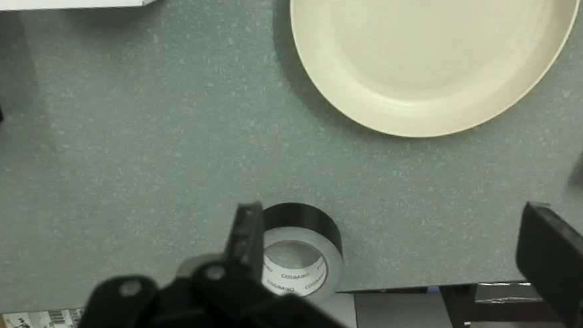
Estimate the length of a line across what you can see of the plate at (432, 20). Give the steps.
Physical size ≈ 24.9 cm
Opposite edges: (291, 29), (571, 29)
Apparent size = 571 - 291 = 280 px
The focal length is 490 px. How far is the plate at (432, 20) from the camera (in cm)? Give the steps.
Depth = focal length * physical size / apparent size = 490 * 24.9 / 280 = 43.6 cm
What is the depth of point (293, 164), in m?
0.54
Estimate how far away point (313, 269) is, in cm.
59.0
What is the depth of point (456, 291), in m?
0.71
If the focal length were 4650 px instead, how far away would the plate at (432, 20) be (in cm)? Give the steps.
Depth = focal length * physical size / apparent size = 4650 * 24.9 / 280 = 413.5 cm
